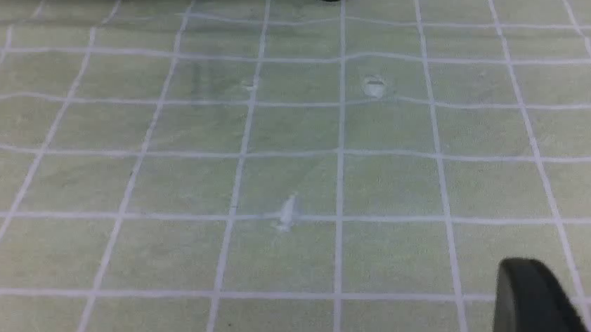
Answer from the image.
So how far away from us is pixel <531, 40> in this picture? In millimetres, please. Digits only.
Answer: 369
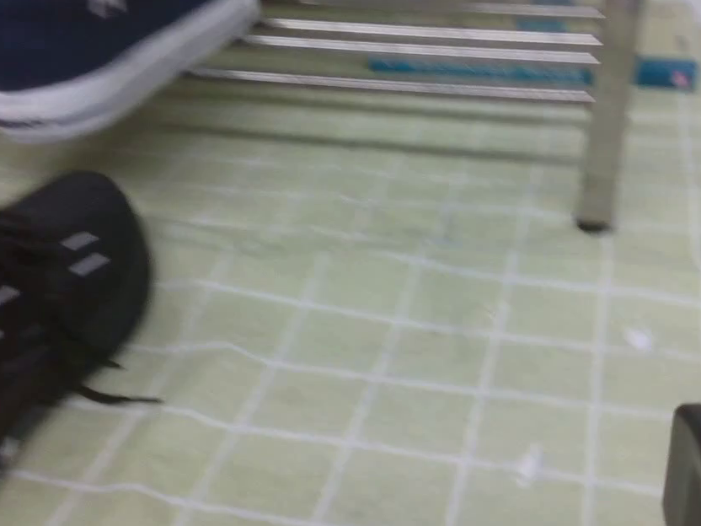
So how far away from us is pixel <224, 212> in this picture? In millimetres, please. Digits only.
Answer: 473
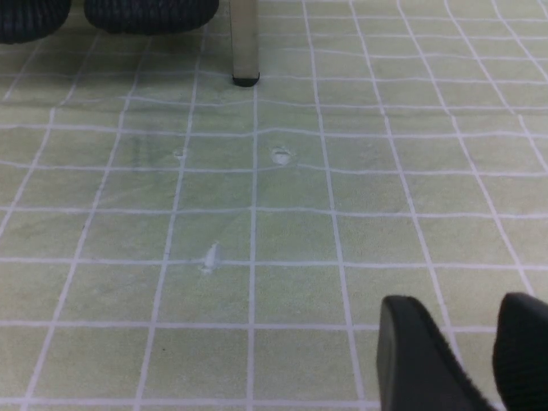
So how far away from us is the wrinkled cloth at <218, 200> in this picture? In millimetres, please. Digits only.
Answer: 316
